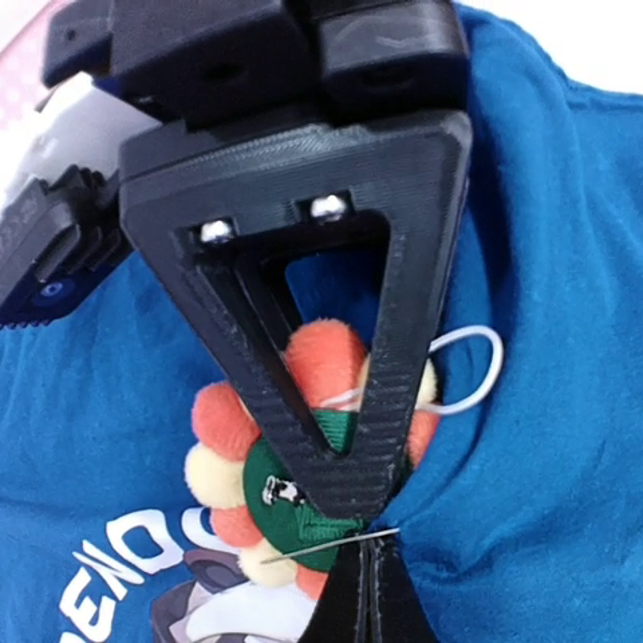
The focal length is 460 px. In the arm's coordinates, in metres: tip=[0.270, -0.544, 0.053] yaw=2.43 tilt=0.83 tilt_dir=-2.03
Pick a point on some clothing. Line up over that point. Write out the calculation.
Clothing: at (610, 501)
Spot straight below the gripper: (393, 536)
Gap right in the picture ≈ 0.059 m
Gap up in the picture ≈ 0.006 m
Picture right, in the arm's axes = (cos(yaw), sin(yaw)) = (cos(2.43), sin(2.43)) = (-0.757, 0.653)
Picture up, in the arm's axes = (-sin(yaw), cos(yaw)) = (-0.653, -0.757)
Move = gap right × picture right + gap up × picture up = 0.059 × (-0.757, 0.653) + 0.006 × (-0.653, -0.757) = (-0.049, 0.034) m
New position = tip + move = (0.270, -0.544) + (-0.049, 0.034) = (0.221, -0.510) m
Length of the move = √((-0.049)² + 0.034²) = 0.060 m
Already lined up (within 0.02 m)? 0.060 ≥ 0.02, so no
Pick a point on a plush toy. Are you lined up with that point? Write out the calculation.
Plush toy: at (261, 516)
Spot straight below the gripper: (393, 536)
Gap right in the picture ≈ -0.025 m
Gap up in the picture ≈ 0.008 m
Picture right, in the arm's axes = (cos(yaw), sin(yaw)) = (cos(2.43), sin(2.43)) = (-0.757, 0.653)
Picture up, in the arm's axes = (-sin(yaw), cos(yaw)) = (-0.653, -0.757)
Move = gap right × picture right + gap up × picture up = -0.025 × (-0.757, 0.653) + 0.008 × (-0.653, -0.757) = (0.014, -0.022) m
New position = tip + move = (0.270, -0.544) + (0.014, -0.022) = (0.284, -0.566) m
Length of the move = √(0.014² + (-0.022)²) = 0.026 m
Lined up (within 0.02 m)? 0.026 ≥ 0.02, so no
